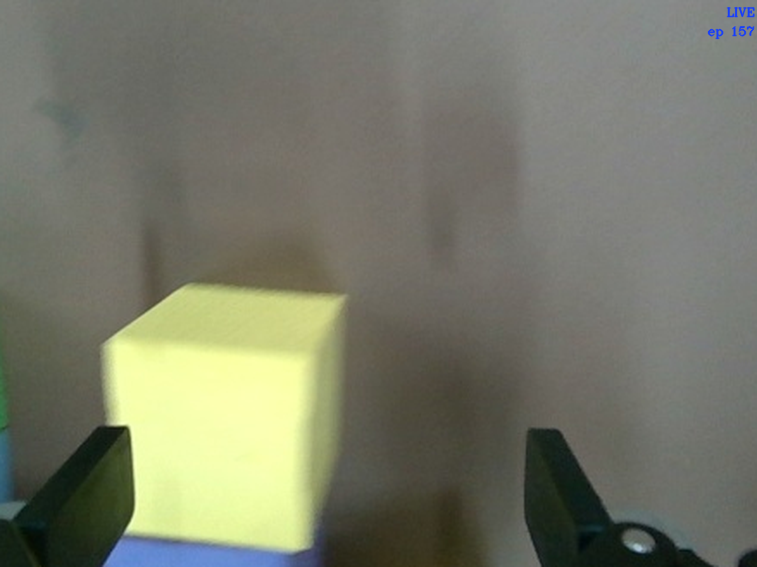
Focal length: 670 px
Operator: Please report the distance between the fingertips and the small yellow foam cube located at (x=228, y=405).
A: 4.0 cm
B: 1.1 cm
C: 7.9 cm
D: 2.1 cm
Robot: A
